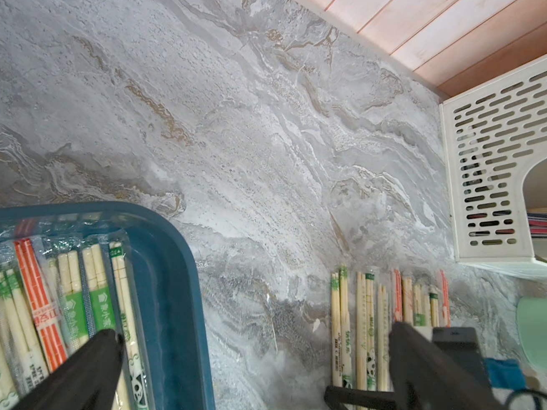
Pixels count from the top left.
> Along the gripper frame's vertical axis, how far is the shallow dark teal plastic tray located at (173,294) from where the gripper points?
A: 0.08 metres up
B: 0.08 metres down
B
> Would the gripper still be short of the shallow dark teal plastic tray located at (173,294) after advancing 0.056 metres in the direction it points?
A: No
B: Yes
B
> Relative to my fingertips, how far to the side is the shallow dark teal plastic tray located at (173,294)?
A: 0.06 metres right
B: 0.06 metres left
B
